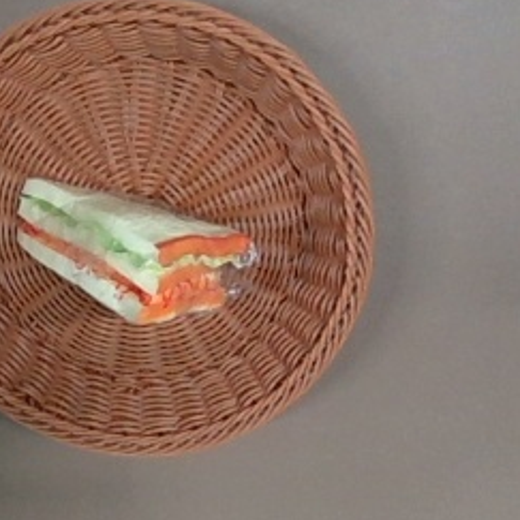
Comparing the basket at column 161, row 99 with the sandwich, which is smaller in real life?
sandwich
Without touching the camera, which way should the basket at column 161, row 99 be moved sideways so that it's centred horizontally in the frame?
right
If the basket at column 161, row 99 had to go to where the sandwich at column 157, row 264 is, what would the move be in the camera's left/right, up/down and forward/back directions? Measure in centimetres.
0.3 to the left / 10.5 down / 5.7 back
